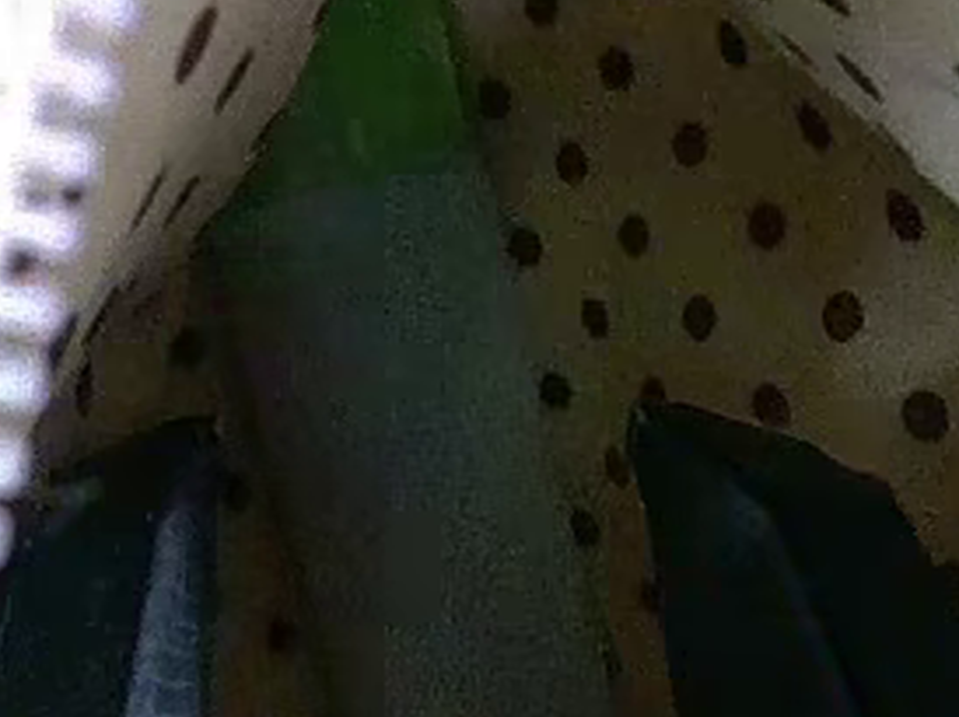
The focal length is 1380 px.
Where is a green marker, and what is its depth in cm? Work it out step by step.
Location: (407, 522)
Endpoints: (262, 481), (536, 420)
Apparent size = √((536 - 262)² + (481 - 420)²) = 281 px
True size ≈ 2.2 cm
Distance = focal length × true size / apparent size = 1380 × 2.2 / 281 = 10.8 cm
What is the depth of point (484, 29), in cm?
11.1
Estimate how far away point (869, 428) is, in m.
0.10
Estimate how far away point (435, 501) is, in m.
0.10
